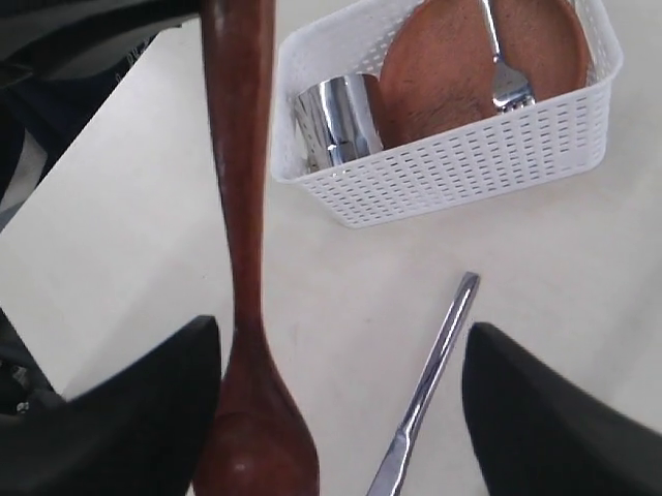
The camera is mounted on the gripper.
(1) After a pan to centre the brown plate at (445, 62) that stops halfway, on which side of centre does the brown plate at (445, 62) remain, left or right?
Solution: Right
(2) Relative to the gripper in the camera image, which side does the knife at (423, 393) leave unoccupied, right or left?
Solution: Left
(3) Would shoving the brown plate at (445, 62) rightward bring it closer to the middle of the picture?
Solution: No
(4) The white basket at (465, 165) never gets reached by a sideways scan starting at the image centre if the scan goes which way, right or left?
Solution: Left
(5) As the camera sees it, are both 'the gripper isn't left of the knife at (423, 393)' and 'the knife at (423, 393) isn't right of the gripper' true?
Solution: No
